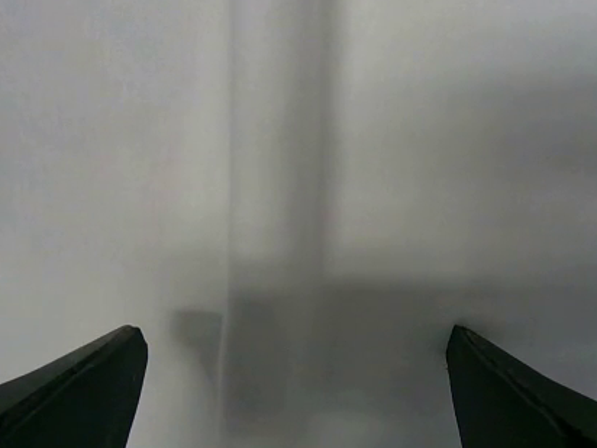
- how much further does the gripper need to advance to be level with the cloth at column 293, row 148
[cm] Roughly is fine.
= 3
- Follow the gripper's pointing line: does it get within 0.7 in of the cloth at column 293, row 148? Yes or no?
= No
